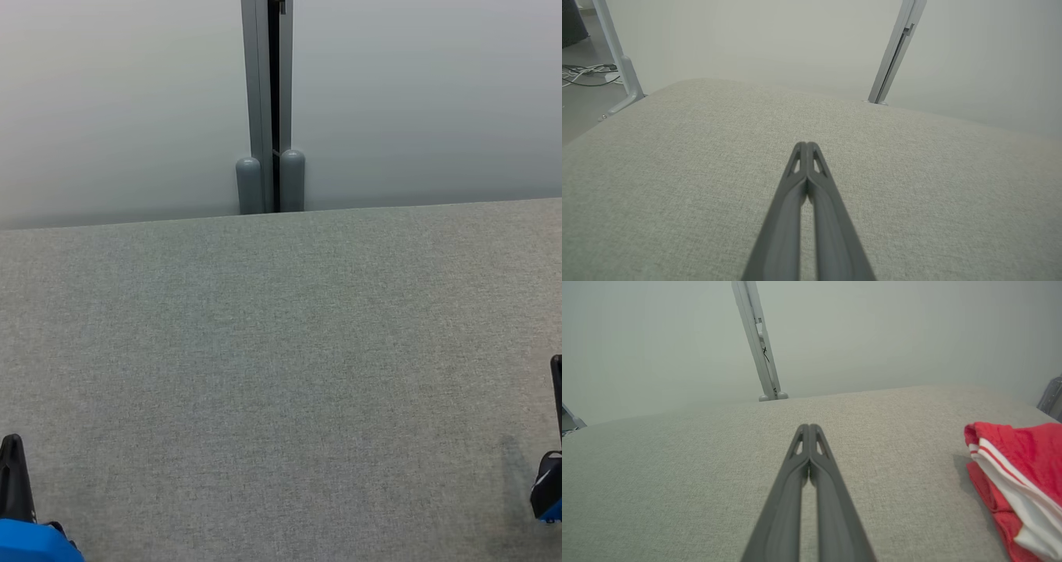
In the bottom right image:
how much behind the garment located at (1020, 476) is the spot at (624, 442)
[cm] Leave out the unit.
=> 21.9
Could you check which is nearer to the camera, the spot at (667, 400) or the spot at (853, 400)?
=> spot at (853, 400)
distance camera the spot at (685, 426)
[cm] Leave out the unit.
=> 37.2
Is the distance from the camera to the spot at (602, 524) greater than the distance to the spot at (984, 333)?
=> No
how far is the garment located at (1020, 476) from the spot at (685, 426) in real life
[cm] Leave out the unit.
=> 47.3
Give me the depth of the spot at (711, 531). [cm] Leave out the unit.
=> 18.7
